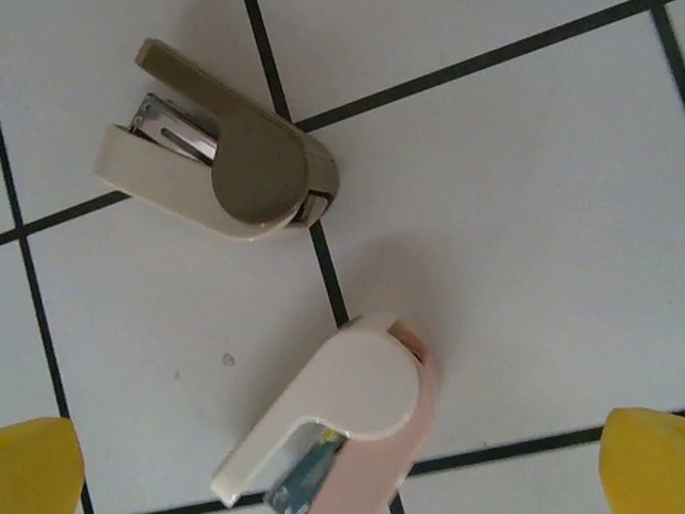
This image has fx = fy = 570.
By my estimate, the point at 25,335 is 0.189 metres from the camera.
By my estimate, the point at 471,241 is 0.153 metres from the camera.
By my estimate, the point at 6,153 is 0.189 metres from the camera.
By my estimate, the point at 626,279 is 0.144 metres from the camera.
